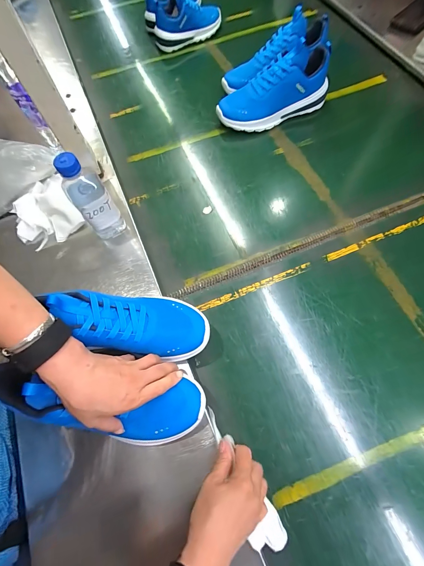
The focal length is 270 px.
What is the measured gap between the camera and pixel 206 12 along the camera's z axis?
0.732 metres

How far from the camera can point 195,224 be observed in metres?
0.552

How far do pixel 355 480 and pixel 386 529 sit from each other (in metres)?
0.060

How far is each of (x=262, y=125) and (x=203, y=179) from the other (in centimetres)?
19.0

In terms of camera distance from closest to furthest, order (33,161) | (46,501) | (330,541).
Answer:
(330,541) → (46,501) → (33,161)

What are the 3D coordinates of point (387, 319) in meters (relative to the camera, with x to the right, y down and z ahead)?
(0.290, 0.060, 0.453)

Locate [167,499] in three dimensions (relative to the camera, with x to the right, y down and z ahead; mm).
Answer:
(-94, 463, 586)

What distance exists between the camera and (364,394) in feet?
1.361

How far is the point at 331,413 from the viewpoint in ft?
1.344

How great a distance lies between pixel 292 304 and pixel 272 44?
57.9cm

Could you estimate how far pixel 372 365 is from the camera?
1.405 ft

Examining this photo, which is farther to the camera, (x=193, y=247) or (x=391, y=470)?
(x=193, y=247)

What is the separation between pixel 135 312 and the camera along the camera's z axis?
1.255ft

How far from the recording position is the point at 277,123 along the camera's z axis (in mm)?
634

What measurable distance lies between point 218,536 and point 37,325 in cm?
27.7

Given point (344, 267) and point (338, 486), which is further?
point (344, 267)

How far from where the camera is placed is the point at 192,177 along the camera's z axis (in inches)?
23.72

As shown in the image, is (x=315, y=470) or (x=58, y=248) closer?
(x=315, y=470)

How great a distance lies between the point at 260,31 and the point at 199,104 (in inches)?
12.32

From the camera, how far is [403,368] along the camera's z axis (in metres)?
0.423

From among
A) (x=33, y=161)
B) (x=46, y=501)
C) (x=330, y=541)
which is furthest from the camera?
(x=33, y=161)

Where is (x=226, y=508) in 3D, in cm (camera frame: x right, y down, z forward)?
(1.5, 23.6, 28.8)

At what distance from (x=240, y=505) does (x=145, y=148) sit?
67.7cm
